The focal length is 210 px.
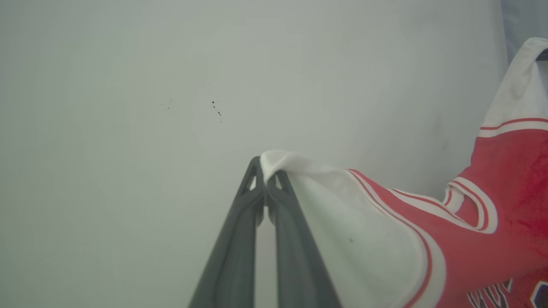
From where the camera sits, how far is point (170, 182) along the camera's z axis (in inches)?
18.50

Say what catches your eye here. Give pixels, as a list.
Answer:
- pale wall (171, 85)
- garment (368, 239)

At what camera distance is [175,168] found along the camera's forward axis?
0.47m

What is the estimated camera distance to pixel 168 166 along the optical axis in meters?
0.47

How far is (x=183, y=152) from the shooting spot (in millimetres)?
474
